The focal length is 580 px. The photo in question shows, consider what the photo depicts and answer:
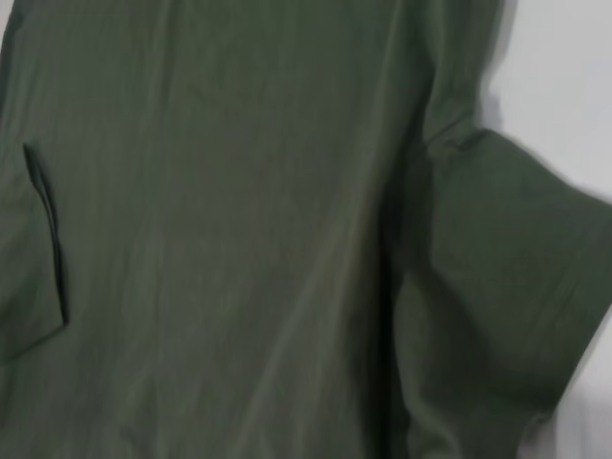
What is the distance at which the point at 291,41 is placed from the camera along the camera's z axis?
33.3cm

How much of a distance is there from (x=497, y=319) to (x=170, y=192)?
8.87 inches

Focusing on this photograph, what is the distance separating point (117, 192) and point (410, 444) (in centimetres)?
26.9

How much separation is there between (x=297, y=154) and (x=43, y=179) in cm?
26.4

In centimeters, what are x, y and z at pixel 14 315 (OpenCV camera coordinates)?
(-22.9, 6.5, 45.2)

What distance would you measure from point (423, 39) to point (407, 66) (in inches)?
0.55

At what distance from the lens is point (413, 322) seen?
25.3 cm

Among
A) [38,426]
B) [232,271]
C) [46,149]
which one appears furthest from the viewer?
[46,149]

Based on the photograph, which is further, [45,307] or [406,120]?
[45,307]

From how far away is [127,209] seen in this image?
397mm

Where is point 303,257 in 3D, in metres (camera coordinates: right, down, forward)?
(-0.004, 0.014, 0.298)

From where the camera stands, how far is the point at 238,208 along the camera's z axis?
0.333 metres

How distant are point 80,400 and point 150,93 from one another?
0.699 feet

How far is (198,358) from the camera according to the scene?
32.8 cm

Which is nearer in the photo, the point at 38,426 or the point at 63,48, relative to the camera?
the point at 38,426

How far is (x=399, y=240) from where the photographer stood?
10.43 inches

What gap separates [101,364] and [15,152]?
0.232m

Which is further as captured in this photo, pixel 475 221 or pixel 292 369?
pixel 292 369

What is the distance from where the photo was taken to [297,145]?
0.315m

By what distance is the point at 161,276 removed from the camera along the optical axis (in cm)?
36.2

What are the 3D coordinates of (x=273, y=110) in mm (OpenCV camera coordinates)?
(-22, -69, 331)

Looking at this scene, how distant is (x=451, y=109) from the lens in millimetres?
262

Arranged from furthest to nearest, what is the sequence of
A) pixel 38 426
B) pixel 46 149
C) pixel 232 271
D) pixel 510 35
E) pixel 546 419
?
pixel 46 149 > pixel 38 426 > pixel 232 271 > pixel 510 35 > pixel 546 419
